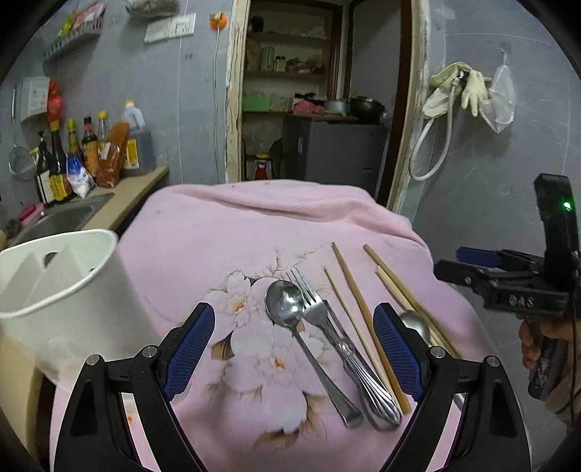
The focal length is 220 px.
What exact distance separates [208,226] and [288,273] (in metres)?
0.150

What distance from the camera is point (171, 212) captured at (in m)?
0.345

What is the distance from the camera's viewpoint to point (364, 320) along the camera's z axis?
0.683 feet

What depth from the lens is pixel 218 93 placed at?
0.559 meters

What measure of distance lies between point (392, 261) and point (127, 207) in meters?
0.514

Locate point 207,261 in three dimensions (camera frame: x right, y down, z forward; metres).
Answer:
(-0.105, 0.020, 0.262)

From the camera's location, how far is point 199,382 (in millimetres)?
143

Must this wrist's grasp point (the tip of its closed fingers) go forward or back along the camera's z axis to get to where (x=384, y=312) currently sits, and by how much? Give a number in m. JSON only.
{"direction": "back", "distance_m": 0.031}

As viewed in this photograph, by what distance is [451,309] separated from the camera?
20.8 centimetres

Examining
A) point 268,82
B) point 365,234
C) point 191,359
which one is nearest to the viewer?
point 191,359

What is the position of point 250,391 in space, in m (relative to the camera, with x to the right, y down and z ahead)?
(-0.032, 0.112, 0.141)

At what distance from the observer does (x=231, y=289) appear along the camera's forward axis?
23.0 cm

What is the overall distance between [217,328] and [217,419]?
0.087 m

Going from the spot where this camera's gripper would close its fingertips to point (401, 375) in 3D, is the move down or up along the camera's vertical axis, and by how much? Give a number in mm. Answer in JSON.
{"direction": "down", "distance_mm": 18}

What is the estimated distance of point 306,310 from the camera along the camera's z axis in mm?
214

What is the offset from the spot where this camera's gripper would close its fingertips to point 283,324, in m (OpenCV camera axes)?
(-0.008, 0.040, 0.070)

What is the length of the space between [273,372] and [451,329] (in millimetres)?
192

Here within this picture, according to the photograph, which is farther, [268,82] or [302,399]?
[268,82]

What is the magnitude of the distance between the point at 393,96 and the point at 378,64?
0.334 meters

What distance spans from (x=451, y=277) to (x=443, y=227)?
0.822 m

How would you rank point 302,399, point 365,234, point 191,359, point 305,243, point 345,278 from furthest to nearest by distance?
point 365,234
point 305,243
point 345,278
point 302,399
point 191,359

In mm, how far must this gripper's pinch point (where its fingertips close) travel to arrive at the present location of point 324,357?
83

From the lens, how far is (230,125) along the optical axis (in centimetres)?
63.6

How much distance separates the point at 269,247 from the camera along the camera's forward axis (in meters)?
0.295

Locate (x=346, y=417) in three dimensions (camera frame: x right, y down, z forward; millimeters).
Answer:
(42, 132, 129)

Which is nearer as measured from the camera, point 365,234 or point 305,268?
point 305,268

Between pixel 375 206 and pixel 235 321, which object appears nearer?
pixel 235 321
